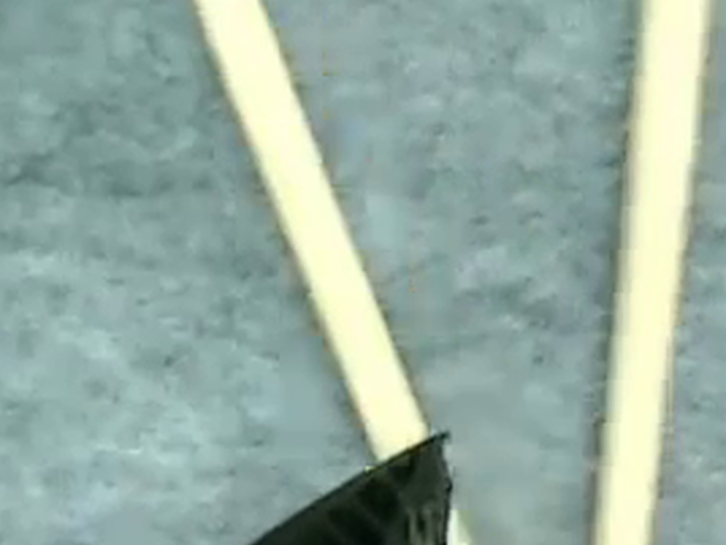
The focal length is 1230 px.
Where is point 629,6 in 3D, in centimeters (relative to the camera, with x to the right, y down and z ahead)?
(2.5, -2.5, 11.3)

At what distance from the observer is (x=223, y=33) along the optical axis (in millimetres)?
115

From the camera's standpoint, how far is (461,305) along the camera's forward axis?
123 millimetres

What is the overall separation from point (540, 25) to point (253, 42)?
2.7cm

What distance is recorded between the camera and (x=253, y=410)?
5.14 inches

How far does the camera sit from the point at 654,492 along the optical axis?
0.128 metres

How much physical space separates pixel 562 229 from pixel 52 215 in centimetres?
5.0

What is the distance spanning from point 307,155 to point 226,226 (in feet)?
0.038

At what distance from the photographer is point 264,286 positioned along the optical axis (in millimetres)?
125

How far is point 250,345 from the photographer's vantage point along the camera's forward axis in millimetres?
128

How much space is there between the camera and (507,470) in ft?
0.427

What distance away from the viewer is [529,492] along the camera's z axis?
0.131 metres

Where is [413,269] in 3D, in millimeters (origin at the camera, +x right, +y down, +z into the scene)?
(5, 0, 122)

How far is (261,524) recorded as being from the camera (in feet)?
0.446

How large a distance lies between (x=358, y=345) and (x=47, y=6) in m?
0.043

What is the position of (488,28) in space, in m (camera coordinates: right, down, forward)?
(0.012, -0.023, 0.114)

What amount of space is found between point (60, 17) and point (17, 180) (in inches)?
0.68

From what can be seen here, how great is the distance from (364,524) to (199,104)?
0.042 m
